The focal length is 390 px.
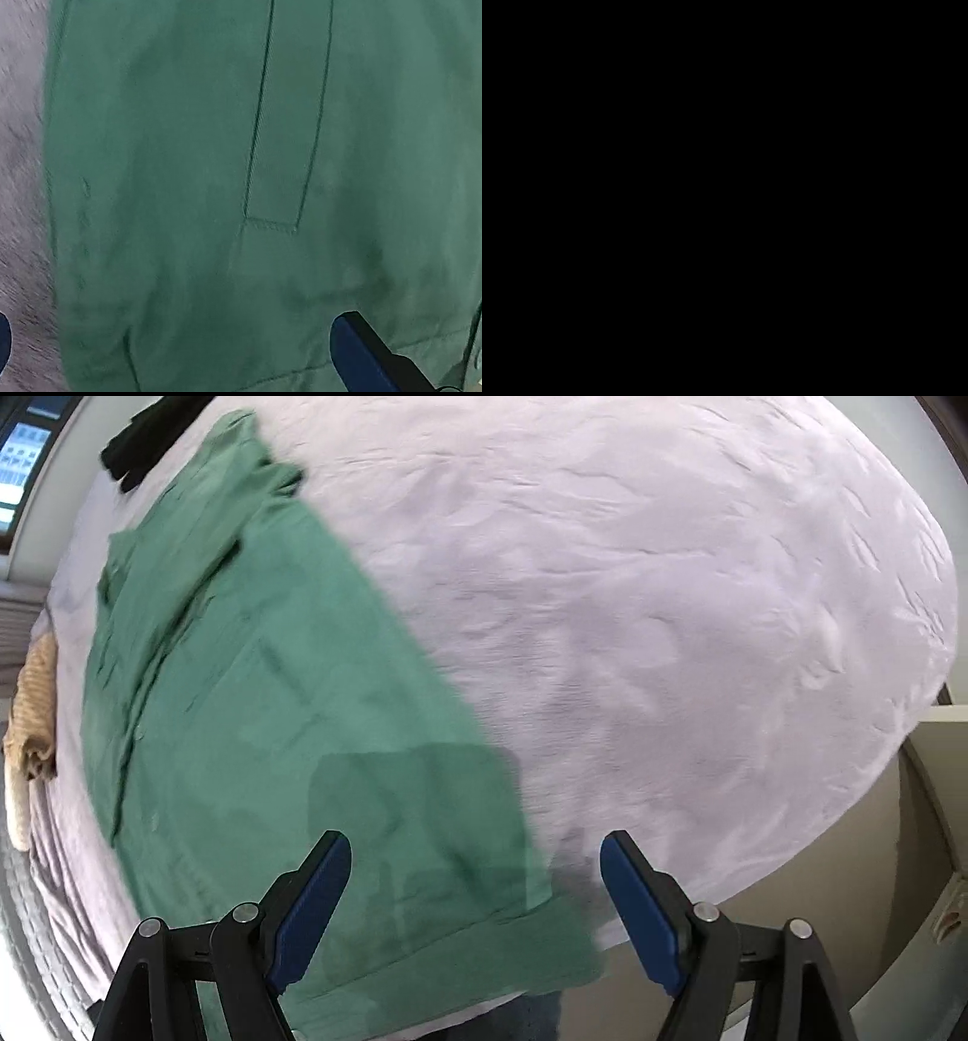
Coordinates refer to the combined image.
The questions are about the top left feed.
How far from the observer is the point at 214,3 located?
112mm

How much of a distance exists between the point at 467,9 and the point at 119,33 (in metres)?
0.17

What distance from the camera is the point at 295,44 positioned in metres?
0.12

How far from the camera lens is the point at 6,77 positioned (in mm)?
91

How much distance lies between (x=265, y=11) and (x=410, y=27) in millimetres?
71

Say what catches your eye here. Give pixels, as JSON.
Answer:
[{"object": "green button-up shirt", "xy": [291, 124]}]

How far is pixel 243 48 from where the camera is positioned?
11.7cm

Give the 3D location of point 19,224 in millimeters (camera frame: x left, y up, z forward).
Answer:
(62, -8, 98)

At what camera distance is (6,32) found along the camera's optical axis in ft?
0.29

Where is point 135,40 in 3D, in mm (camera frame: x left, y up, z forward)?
(29, 45, 102)

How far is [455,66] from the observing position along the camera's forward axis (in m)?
0.16

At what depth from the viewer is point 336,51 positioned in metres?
0.13

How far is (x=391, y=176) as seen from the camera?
0.15 meters

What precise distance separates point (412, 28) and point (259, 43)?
0.08 metres
